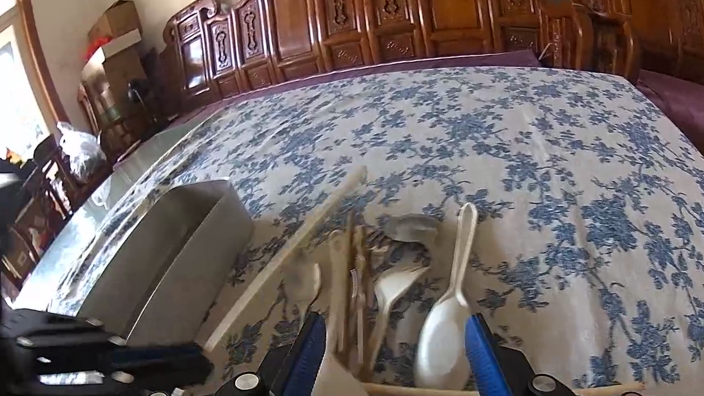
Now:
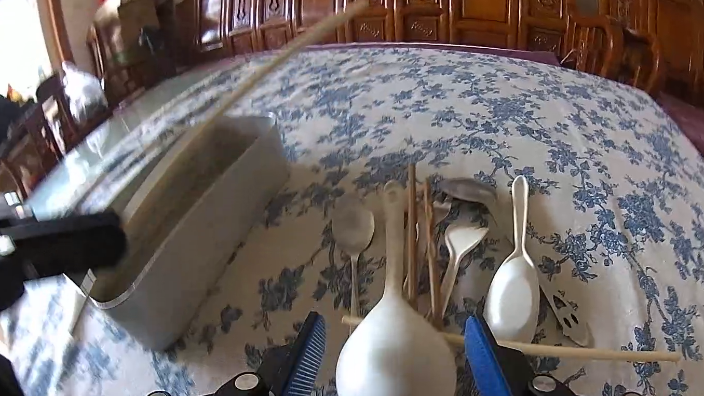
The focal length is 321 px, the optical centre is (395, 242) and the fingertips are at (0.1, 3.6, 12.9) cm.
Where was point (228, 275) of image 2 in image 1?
[202, 332]
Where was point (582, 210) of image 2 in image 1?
[537, 230]
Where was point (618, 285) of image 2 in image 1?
[574, 310]
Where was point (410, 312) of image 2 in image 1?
[331, 366]
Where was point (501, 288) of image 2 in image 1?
[429, 334]
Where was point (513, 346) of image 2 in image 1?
[436, 395]
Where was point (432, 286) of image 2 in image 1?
[360, 338]
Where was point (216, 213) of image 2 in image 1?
[189, 275]
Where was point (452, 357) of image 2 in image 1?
out of view
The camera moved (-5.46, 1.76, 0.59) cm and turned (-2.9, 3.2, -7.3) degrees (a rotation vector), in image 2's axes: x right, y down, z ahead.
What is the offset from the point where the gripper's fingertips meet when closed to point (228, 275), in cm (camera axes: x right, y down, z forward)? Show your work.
In image 1: (202, 332)
Lens distortion: too large to triangulate
Estimated depth ≈ 20.1 cm
Right of the camera ≈ -11.6 cm
Down from the camera ≈ 2.3 cm
From the fingertips = (right, down, depth) − fingertips = (-11.6, 2.3, 20.1) − (0.1, 3.6, 12.9) = (-11.7, -1.3, 7.2) cm
Between the fingers? no
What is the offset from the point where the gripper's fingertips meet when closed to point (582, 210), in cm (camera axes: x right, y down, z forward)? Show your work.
In image 1: (537, 230)
Lens distortion: too large to triangulate
Estimated depth ≈ 22.7 cm
Right of the camera ≈ 15.1 cm
Down from the camera ≈ -2.5 cm
From the fingertips = (right, down, depth) − fingertips = (15.1, -2.5, 22.7) − (0.1, 3.6, 12.9) = (15.0, -6.1, 9.8) cm
Between the fingers? no
